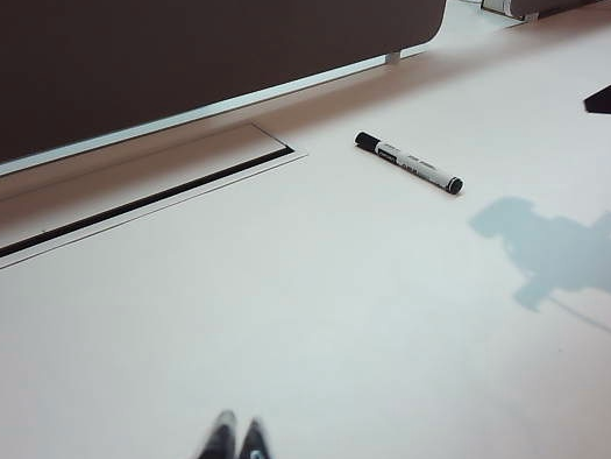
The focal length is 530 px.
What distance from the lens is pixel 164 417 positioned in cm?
34.0

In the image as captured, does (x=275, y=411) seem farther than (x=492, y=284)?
No

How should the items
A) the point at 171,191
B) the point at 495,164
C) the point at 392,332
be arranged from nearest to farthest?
the point at 392,332, the point at 171,191, the point at 495,164

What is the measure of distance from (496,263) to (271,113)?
1.212 ft

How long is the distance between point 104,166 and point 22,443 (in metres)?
0.338

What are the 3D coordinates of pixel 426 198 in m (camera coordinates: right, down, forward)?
(0.126, -0.032, 0.556)

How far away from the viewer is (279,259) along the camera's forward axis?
471mm

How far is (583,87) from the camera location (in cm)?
81.2

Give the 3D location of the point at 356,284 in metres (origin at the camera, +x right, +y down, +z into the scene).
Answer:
(0.043, 0.047, 0.447)

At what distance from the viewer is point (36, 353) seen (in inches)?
14.84

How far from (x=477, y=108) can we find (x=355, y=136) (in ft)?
0.647

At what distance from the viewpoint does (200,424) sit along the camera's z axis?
33.6 cm

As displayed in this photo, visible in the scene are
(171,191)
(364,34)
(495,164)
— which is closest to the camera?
(171,191)

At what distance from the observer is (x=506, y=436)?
0.340m

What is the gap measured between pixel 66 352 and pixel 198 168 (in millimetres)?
269

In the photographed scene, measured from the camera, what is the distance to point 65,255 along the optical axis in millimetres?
463

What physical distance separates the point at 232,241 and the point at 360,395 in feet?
0.635

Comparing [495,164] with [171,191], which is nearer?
[171,191]

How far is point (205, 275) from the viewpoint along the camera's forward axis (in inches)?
17.71

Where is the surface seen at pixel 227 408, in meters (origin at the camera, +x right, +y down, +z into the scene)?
(-0.051, 0.118, 0.347)

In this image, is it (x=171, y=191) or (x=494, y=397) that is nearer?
(x=494, y=397)

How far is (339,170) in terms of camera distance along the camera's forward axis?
597mm

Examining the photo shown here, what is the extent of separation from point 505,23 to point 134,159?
82.5cm
